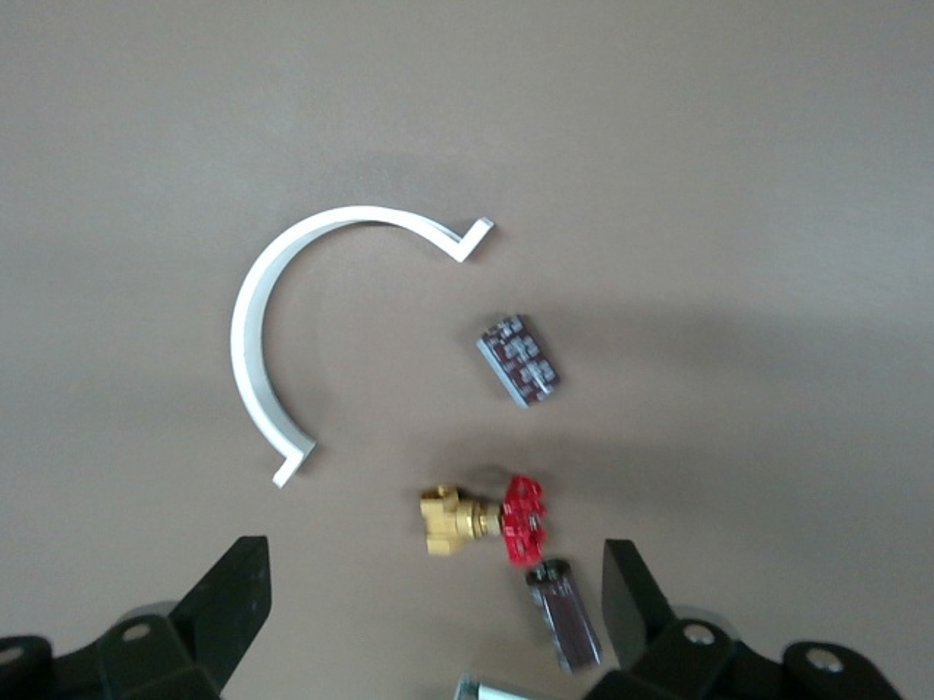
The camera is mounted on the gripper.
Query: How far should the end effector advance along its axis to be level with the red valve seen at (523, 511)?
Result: 14.8 cm
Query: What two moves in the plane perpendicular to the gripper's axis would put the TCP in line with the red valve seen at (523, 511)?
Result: 3.9 cm to the right / 3.7 cm down
